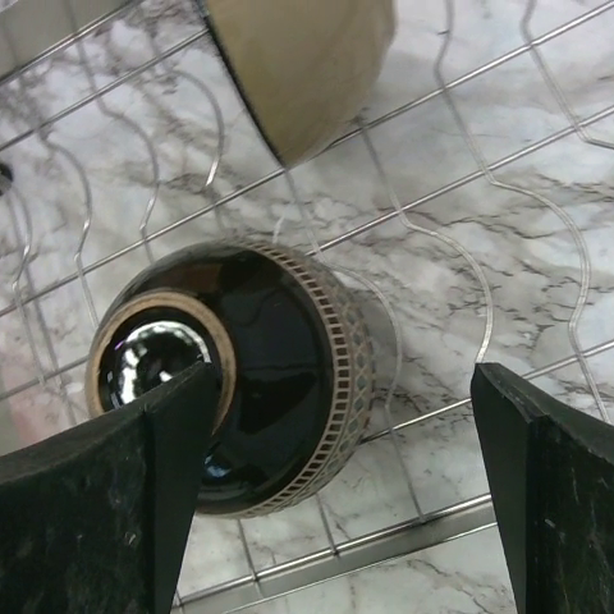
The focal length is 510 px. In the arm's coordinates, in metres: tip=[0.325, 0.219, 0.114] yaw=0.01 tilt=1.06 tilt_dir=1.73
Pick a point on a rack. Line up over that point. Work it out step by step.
Rack: at (42, 284)
Where the gripper would land: (400, 378)
Offset right in the image ≈ -0.218 m
Offset up in the image ≈ 0.058 m
Image right, in the arm's axes = (cos(yaw), sin(yaw)) = (cos(0.01), sin(0.01)) = (1.000, 0.010)
Image up, in the arm's axes = (-sin(yaw), cos(yaw)) = (-0.010, 1.000)
Move = offset right × image right + offset up × image up = -0.218 × (1.000, 0.010) + 0.058 × (-0.010, 1.000) = (-0.219, 0.056) m
Target = tip + move = (0.325, 0.219) + (-0.219, 0.056) = (0.106, 0.275) m
Distance to move = √((-0.219)² + 0.056²) = 0.226 m
Lined up already (within 0.02 m)? 0.226 ≥ 0.02, so no
